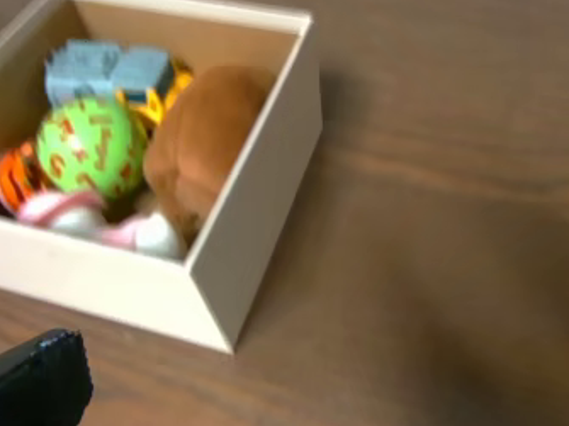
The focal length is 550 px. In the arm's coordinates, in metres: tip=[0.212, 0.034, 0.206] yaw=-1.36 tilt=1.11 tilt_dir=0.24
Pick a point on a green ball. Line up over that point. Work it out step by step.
Green ball: pixel (92, 136)
Spot straight below the gripper: below the image
Gap right in the image ≈ -0.161 m
Gap up in the image ≈ 0.195 m
Image right, in the arm's axes = (cos(yaw), sin(yaw)) = (cos(-1.36), sin(-1.36)) = (0.209, -0.978)
Image up, in the arm's axes = (-sin(yaw), cos(yaw)) = (0.978, 0.209)
Move = gap right · image right + gap up · image up = -0.161 · (0.209, -0.978) + 0.195 · (0.978, 0.209) = (0.157, 0.198) m
New position = tip + move = (0.212, 0.034) + (0.157, 0.198) = (0.369, 0.232) m
Length of the move = √(0.157² + 0.198²) = 0.253 m
Lined up before moving (within 0.02 m)? 0.253 ≥ 0.02, so no
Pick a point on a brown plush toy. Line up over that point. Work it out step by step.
Brown plush toy: pixel (201, 133)
Spot straight below the gripper: below the image
Gap right in the image ≈ -0.090 m
Gap up in the image ≈ 0.186 m
Image right, in the arm's axes = (cos(yaw), sin(yaw)) = (cos(-1.36), sin(-1.36)) = (0.209, -0.978)
Image up, in the arm's axes = (-sin(yaw), cos(yaw)) = (0.978, 0.209)
Move = gap right · image right + gap up · image up = -0.090 · (0.209, -0.978) + 0.186 · (0.978, 0.209) = (0.163, 0.127) m
New position = tip + move = (0.212, 0.034) + (0.163, 0.127) = (0.375, 0.161) m
Length of the move = √(0.163² + 0.127²) = 0.207 m
Lined up before moving (within 0.02 m)? 0.207 ≥ 0.02, so no
